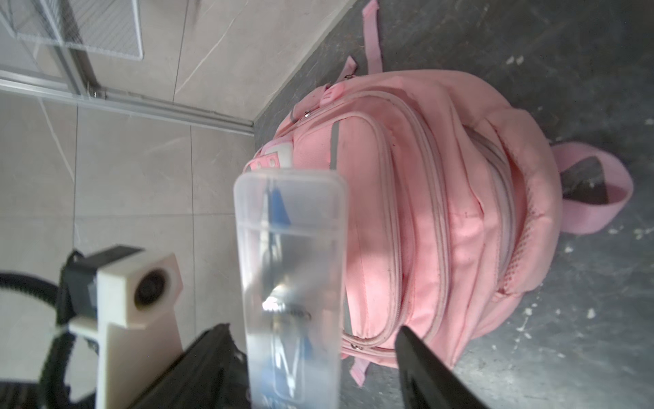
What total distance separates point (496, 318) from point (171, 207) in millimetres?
732

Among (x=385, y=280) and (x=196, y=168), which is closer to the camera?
(x=385, y=280)

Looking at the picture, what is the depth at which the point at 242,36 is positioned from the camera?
46.6 centimetres

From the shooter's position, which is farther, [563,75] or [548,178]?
[563,75]

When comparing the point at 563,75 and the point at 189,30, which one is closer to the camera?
the point at 563,75

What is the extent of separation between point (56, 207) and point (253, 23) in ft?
1.929

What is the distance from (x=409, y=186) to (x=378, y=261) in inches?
2.65

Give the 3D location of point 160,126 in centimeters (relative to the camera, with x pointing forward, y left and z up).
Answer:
(66.7, 44.4, 21.4)

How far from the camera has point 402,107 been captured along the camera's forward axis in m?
0.212

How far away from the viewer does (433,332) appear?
0.202 m

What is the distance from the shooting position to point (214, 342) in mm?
82

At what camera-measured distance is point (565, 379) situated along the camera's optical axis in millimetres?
185

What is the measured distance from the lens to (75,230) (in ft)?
1.773

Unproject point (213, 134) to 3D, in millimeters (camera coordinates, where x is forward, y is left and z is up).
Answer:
(747, 325, 216)

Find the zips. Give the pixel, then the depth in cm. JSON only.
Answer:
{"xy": [392, 220], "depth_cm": 19.4}

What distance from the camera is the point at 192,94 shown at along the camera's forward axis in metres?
0.632

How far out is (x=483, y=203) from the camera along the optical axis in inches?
6.53

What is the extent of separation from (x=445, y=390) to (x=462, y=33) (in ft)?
1.019
